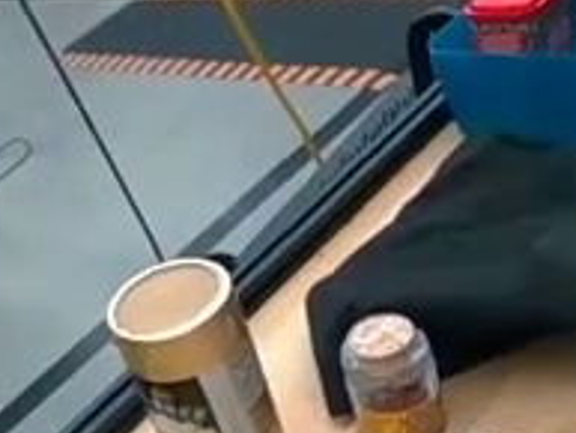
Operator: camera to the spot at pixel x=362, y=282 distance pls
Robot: 0.518 m
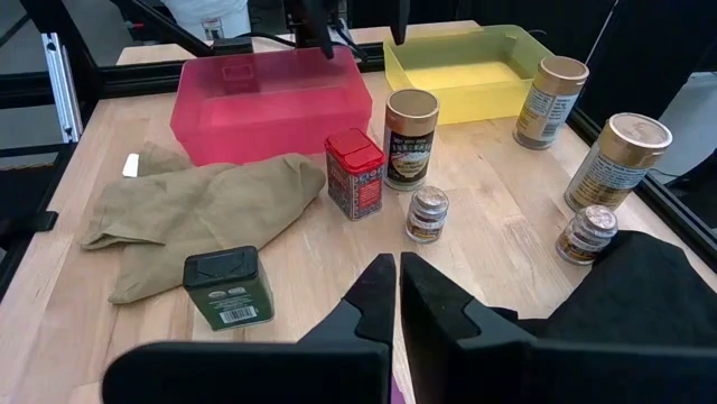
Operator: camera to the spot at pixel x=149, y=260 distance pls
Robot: 0.370 m
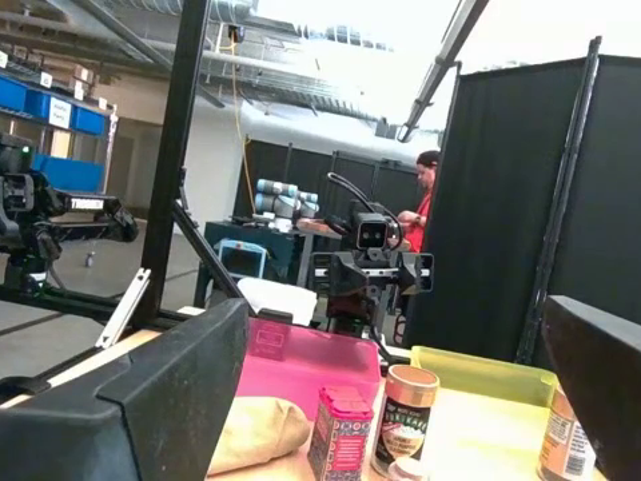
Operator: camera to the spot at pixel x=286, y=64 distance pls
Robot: 4.550 m
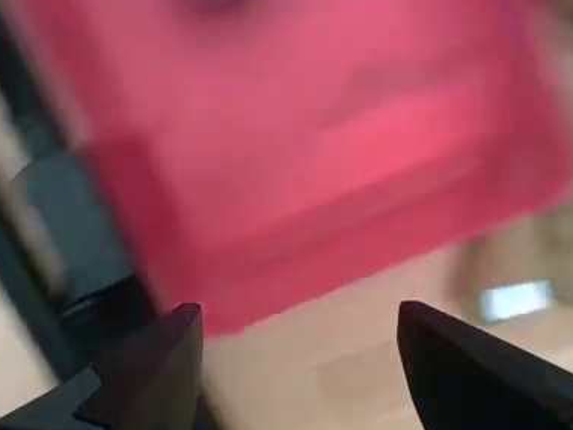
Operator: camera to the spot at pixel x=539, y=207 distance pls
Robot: 0.266 m
